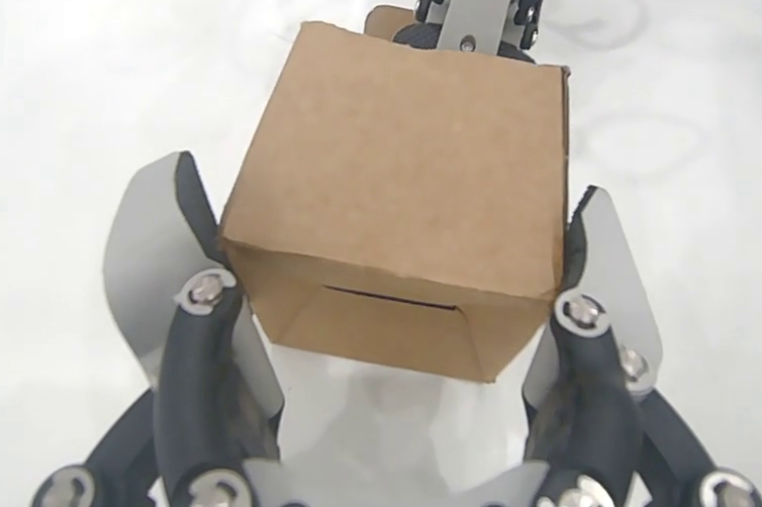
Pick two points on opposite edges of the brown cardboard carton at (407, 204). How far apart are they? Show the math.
Actual span: about 7.8 cm
Edges: (239, 173), (562, 233)
Apparent span = sqrt((562 - 239)^2 + (233 - 173)^2) = 329 px
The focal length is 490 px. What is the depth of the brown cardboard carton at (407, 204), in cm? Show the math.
Distance = focal length * actual span / apparent span = 490 * 7.8 / 329 = 11.6 cm
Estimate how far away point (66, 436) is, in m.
0.15
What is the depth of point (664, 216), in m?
0.22
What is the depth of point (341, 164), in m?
0.12
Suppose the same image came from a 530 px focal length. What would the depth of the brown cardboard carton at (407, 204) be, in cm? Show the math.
Distance = focal length * actual span / apparent span = 530 * 7.8 / 329 = 12.6 cm
